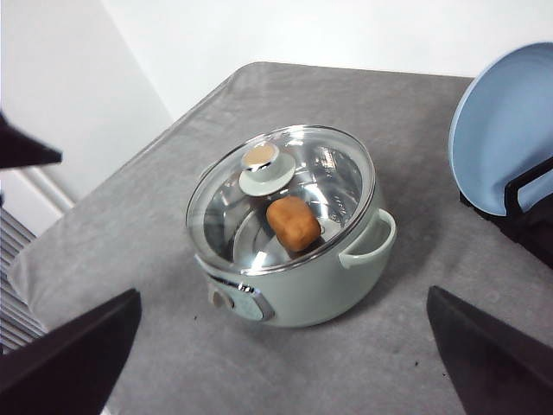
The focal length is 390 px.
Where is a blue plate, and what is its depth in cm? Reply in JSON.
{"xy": [502, 124], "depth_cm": 46.7}
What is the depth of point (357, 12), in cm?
79.6
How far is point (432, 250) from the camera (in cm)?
50.7
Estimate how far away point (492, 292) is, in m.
0.446
